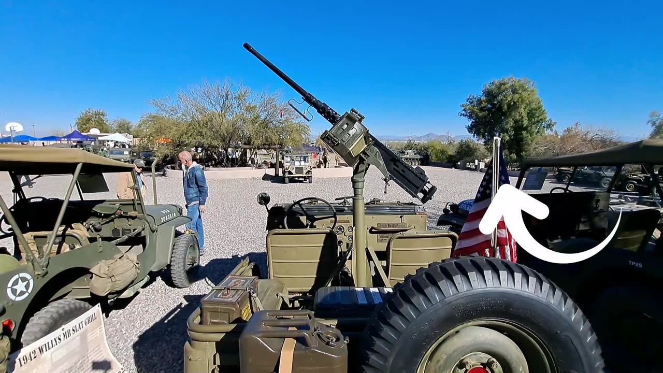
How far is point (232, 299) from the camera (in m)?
1.906
